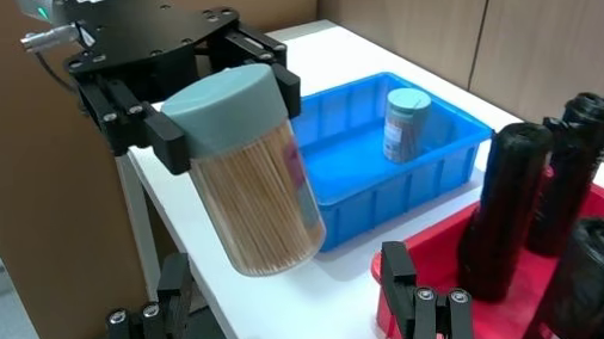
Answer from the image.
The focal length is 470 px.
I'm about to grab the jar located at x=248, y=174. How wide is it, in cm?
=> 4.3 cm
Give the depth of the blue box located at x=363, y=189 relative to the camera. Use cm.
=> 43.2 cm
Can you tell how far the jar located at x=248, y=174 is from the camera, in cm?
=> 18.1 cm
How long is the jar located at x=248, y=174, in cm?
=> 8.7 cm
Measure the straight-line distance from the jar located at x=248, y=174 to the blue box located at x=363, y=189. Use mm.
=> 271 mm
